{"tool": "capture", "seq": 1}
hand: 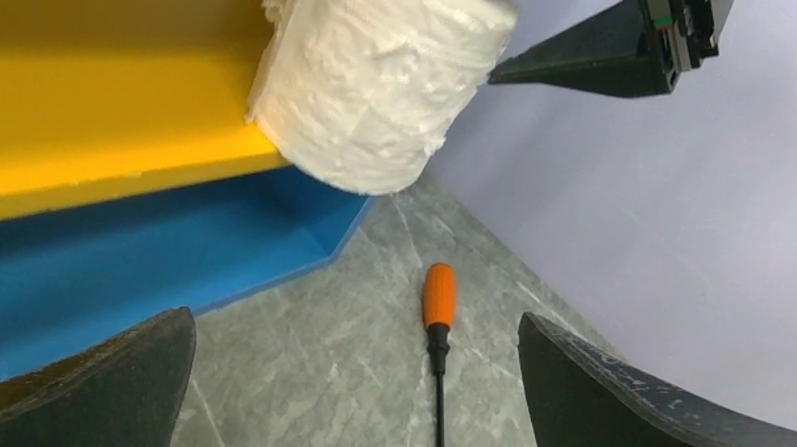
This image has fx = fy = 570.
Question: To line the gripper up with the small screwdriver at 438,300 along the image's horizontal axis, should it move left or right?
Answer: right

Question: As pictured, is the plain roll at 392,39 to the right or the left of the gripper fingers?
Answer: right

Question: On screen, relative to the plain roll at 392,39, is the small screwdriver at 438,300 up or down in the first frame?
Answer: down

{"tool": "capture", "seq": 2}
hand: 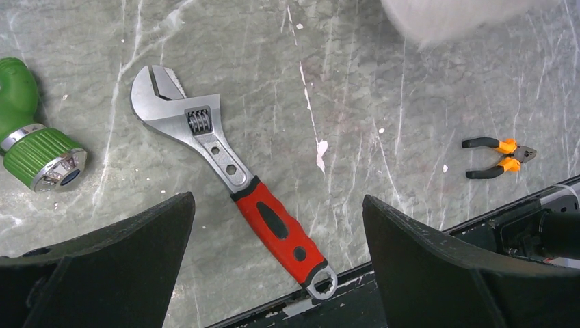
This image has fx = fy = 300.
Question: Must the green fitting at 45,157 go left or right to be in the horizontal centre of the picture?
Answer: right

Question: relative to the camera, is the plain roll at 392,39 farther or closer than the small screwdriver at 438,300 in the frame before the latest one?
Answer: closer

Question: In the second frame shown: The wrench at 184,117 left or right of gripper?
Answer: left

